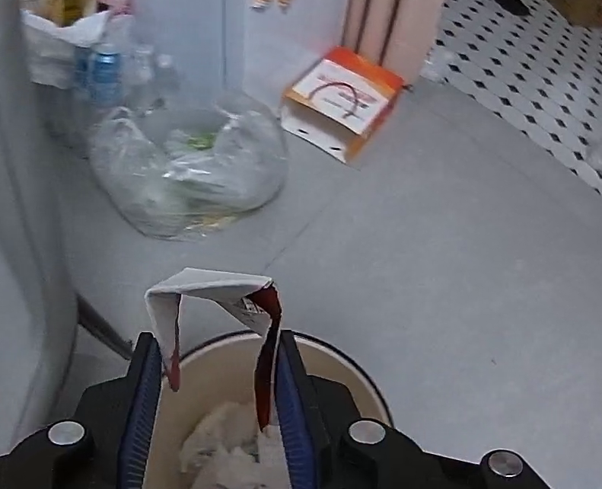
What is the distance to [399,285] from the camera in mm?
963

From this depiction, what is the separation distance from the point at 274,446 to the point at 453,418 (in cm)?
43.8

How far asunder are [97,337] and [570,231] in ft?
3.778

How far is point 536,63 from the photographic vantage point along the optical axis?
1.525 m

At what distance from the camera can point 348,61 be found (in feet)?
3.784

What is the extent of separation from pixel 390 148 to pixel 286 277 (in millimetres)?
458

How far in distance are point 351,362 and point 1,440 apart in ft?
1.086

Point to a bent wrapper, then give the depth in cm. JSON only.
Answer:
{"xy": [215, 284], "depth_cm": 11.5}

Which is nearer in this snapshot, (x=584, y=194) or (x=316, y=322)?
(x=316, y=322)

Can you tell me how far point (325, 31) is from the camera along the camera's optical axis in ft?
3.502

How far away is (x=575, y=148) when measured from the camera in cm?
129.9

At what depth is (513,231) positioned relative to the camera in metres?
1.083

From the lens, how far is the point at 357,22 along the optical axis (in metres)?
1.132

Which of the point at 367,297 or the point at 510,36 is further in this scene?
the point at 510,36

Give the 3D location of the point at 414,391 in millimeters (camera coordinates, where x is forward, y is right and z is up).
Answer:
(852, 225, -279)

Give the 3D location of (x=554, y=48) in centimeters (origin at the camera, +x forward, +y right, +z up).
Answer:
(163.2, 109.9, 78.2)

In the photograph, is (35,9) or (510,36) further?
(510,36)

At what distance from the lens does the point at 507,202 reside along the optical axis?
112.8 cm
